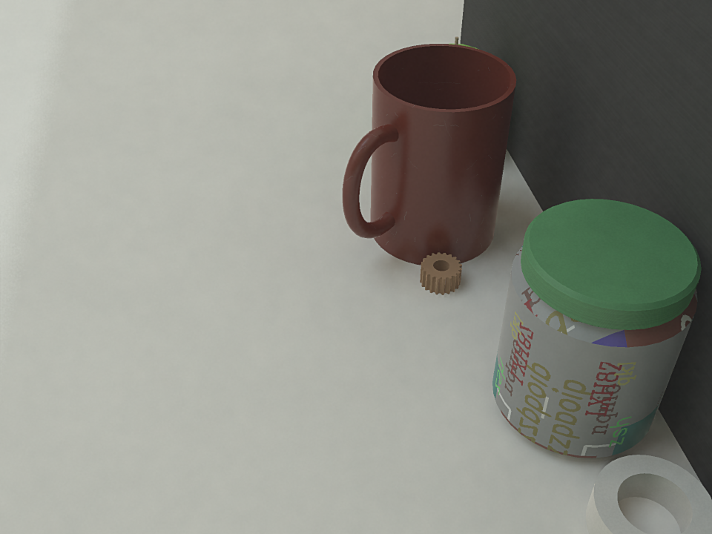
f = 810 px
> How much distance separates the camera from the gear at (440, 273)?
About 47.9 centimetres.
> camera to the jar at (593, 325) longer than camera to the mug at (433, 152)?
No.
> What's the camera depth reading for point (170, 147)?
About 60.5 centimetres.
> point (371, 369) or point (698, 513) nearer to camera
Point (698, 513).
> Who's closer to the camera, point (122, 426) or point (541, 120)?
Point (122, 426).
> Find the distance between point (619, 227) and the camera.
About 36.6 centimetres.
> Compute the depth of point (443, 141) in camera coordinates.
About 44.3 centimetres.
